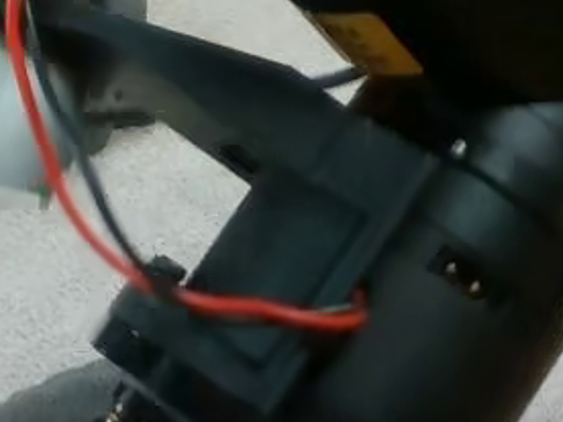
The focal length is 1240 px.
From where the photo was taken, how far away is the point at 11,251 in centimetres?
53.4

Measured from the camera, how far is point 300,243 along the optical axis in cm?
17.7

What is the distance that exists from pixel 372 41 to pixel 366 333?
0.131ft

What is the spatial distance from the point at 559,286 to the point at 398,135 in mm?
31

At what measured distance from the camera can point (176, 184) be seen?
547 mm

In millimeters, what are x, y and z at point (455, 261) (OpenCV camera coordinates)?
(24, 7, 171)

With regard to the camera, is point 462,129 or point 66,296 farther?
point 66,296

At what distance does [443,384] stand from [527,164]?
32 mm

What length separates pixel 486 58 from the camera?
0.160 metres

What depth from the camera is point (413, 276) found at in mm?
170

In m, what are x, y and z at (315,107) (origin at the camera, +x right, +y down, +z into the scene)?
(0.005, -0.015, 0.177)

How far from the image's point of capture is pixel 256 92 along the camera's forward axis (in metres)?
0.181

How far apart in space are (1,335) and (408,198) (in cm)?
35.8

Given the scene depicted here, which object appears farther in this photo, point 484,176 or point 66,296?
point 66,296

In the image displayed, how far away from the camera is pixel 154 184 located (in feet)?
1.786

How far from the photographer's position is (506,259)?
0.557ft

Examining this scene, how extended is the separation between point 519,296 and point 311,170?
0.034 m

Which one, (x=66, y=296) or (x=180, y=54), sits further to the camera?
(x=66, y=296)

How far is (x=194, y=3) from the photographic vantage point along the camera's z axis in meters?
0.643

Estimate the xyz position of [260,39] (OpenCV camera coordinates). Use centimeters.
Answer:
(-1.1, -8.7, 63.4)

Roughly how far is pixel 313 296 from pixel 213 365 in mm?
17
